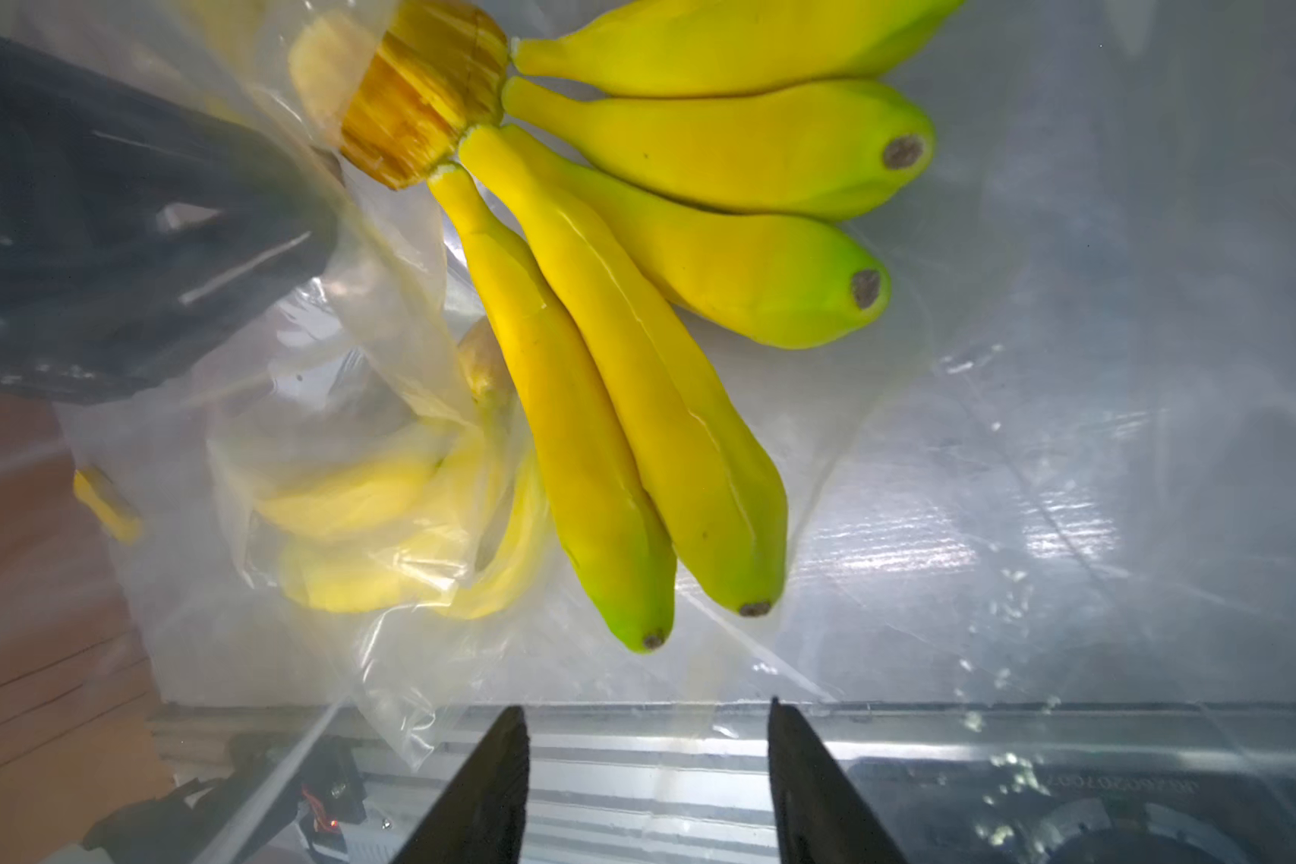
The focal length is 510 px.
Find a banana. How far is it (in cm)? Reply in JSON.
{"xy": [815, 149], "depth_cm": 13.3}
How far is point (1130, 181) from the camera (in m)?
0.16
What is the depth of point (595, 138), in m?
0.17
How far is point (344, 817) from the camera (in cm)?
44.7
